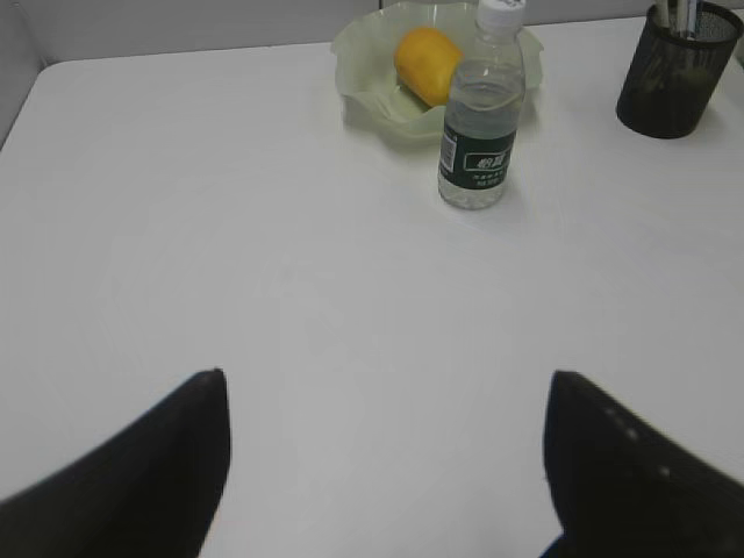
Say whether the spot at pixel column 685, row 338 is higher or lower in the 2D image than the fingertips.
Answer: The spot at pixel column 685, row 338 is higher in the 2D image.
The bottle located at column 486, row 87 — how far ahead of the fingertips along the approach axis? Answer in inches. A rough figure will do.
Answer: 13 inches more.
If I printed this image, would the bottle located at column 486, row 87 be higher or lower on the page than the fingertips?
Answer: In the image, the bottle located at column 486, row 87 appears higher than the fingertips.
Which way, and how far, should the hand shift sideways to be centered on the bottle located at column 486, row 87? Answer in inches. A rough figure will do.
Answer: Best guess: 3 inches to the right.
